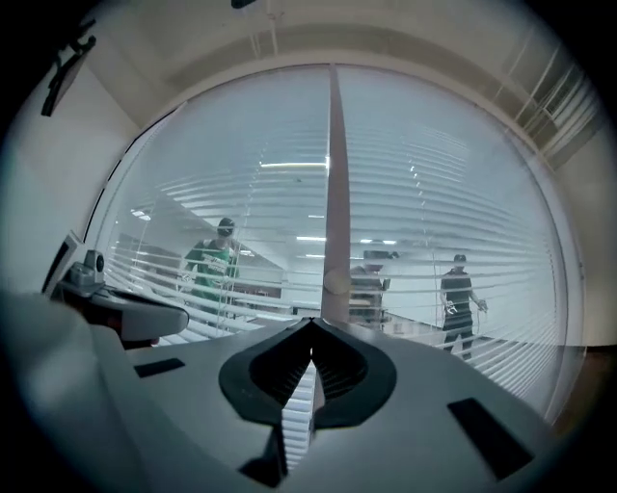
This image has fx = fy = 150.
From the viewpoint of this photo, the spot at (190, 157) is 12.1 inches away.
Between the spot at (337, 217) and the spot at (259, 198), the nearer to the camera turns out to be the spot at (337, 217).
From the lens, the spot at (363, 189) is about 8.2 inches away.
